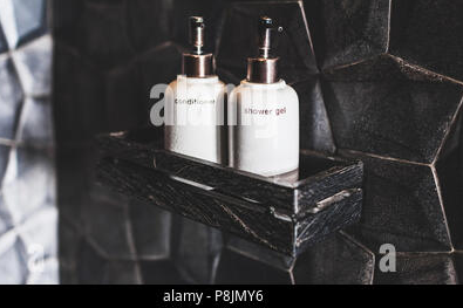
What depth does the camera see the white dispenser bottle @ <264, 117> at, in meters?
0.931 meters
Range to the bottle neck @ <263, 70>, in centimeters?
93.8 centimeters
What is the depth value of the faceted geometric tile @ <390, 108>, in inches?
37.8 inches
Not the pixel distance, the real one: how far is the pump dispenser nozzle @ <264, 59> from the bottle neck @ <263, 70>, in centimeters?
1.4 centimeters
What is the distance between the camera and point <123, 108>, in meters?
1.257 meters
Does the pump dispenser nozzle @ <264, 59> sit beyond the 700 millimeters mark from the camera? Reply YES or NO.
YES
